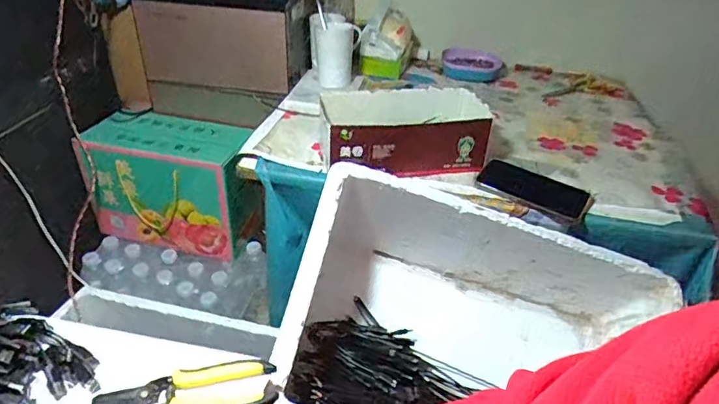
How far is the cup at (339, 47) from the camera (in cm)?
103.8
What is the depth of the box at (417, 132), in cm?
84.6
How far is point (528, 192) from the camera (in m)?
0.792
